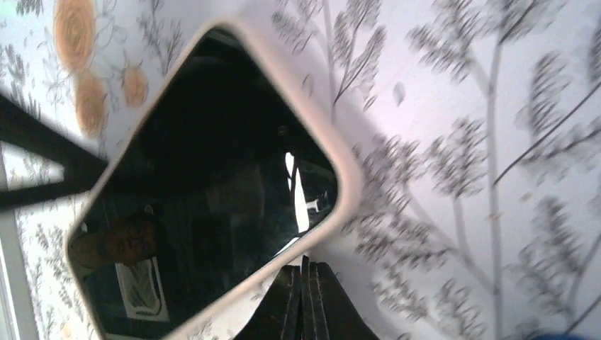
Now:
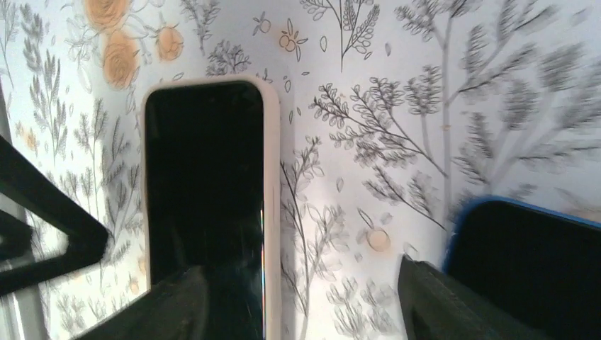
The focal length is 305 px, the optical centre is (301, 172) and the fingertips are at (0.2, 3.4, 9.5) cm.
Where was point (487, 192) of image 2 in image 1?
[566, 326]
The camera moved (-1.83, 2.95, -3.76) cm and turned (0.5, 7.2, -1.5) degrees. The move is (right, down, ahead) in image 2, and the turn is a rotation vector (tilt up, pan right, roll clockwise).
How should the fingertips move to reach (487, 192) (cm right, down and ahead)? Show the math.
Match in image 1: (566, 326)
Lens distortion: small
With the camera's turn undone = (566, 326) rotated by (-0.5, -7.2, 1.5) degrees = (502, 321)
Parallax in y = 321 - 192 = 129 px
Pixels from centre = 321 - 172 = 149 px
Depth = (focal length × move down - pixels from centre × move ahead) / parallax = (305 × 2.95 - 149 × (-3.76)) / 129 = (899.75 - (-560.24)) / 129 = 1459.99 / 129 = 11.3 cm
Right of the camera = (x - centre x) × depth / focal length = (487 - 301) × 11.3 / 305 = 6.9 cm
Down from the camera = (y - centre y) × depth / focal length = (192 - 172) × 11.3 / 305 = 0.7 cm
Offset = (right, down, depth) - fingertips = (6.9, 0.7, 11.3) - (0.2, 3.4, 9.5) = (6.7, -2.7, 1.8) cm
Would the fingertips close on that exact spot? no
